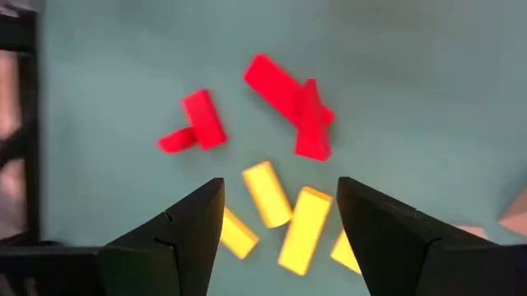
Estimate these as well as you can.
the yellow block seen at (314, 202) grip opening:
0.029 m
